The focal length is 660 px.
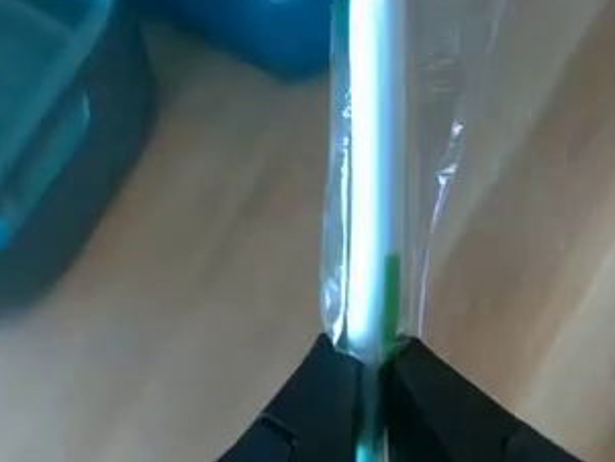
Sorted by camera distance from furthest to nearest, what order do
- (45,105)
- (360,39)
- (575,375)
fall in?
(575,375), (45,105), (360,39)

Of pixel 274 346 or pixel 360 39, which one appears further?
pixel 274 346

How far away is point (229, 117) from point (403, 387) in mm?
176

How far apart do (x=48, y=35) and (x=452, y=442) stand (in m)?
0.235

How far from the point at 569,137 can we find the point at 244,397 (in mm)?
142

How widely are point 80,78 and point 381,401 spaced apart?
0.408ft

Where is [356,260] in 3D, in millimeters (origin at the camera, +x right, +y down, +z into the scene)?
(7, 4, 98)

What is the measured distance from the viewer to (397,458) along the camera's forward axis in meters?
0.085

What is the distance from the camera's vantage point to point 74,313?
23.2 centimetres

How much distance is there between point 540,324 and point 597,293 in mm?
21

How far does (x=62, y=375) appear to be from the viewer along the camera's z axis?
227 mm

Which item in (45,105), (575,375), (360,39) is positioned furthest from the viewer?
(575,375)

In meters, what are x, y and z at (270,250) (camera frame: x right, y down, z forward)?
(-0.013, 0.007, 0.231)

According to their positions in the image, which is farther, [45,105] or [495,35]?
[495,35]

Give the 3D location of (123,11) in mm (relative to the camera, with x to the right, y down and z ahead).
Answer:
(-49, -58, 178)

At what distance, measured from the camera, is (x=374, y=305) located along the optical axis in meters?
0.096

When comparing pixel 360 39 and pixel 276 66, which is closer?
pixel 360 39

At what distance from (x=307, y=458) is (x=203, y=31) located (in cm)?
20.4

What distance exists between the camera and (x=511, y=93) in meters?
0.236

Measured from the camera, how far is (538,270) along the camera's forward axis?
0.220m

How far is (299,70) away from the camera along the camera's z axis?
0.240 metres

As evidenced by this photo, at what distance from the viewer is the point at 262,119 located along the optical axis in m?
0.243

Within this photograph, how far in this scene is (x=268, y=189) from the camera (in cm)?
23.6
